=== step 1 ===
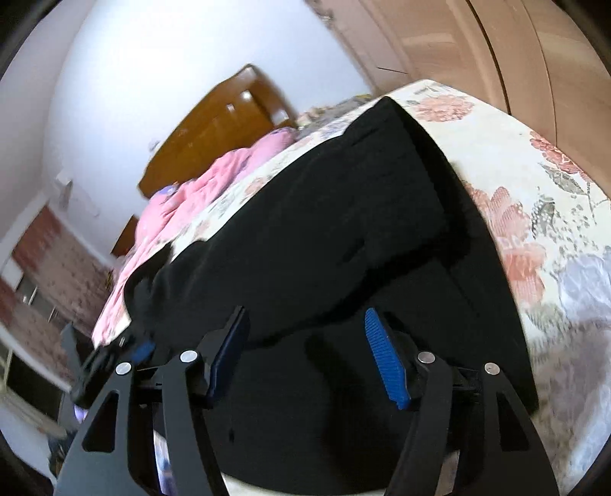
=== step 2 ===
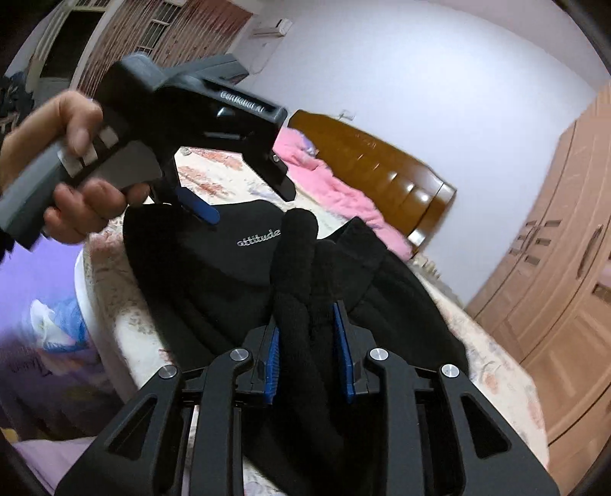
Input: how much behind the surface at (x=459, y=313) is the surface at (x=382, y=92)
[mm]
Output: 1296
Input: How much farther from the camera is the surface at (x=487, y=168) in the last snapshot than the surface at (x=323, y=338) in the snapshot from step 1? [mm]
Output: 1193
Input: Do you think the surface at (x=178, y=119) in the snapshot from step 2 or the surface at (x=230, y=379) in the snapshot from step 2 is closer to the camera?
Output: surface at (x=230, y=379) in the snapshot from step 2
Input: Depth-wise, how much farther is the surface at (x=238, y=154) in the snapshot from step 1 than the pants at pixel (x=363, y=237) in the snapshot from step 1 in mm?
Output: 1174
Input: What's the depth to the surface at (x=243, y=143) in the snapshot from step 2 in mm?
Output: 113
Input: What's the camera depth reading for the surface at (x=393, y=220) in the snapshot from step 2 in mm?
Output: 1658
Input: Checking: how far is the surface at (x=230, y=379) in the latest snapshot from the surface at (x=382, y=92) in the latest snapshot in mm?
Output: 2398
